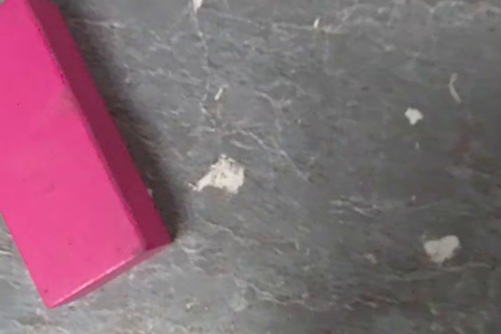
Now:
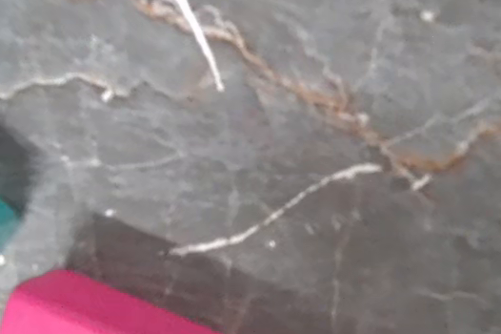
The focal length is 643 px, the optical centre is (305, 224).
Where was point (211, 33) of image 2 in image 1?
out of view
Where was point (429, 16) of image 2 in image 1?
out of view
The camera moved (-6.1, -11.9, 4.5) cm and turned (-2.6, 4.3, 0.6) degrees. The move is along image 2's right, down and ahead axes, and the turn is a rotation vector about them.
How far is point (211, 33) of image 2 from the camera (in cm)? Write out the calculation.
Match in image 1: out of view, so can't triangulate
Depth by eye ≈ 9.1 cm
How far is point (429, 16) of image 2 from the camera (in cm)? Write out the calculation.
Match in image 1: out of view, so can't triangulate
Depth by eye ≈ 8.7 cm
